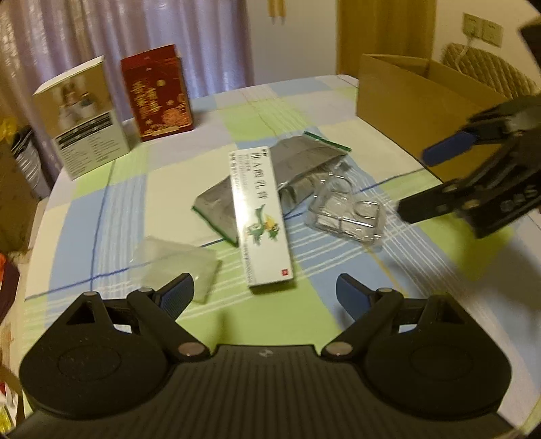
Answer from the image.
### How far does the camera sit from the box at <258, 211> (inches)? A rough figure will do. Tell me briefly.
Measured from the camera, the box at <258, 211> is 8 in away.

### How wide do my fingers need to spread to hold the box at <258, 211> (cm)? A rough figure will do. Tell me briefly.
Measured across, the box at <258, 211> comes to 4 cm.

